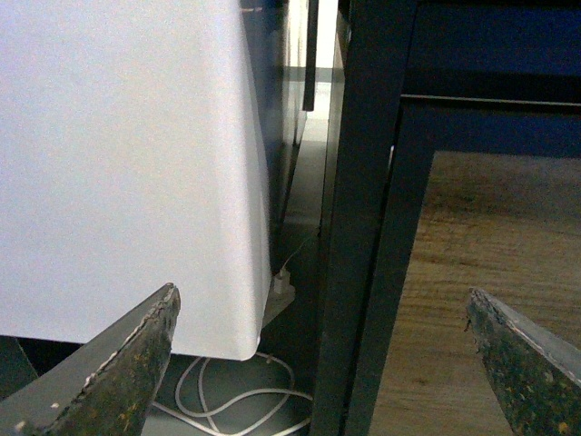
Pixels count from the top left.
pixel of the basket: Can't see any basket
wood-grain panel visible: Yes
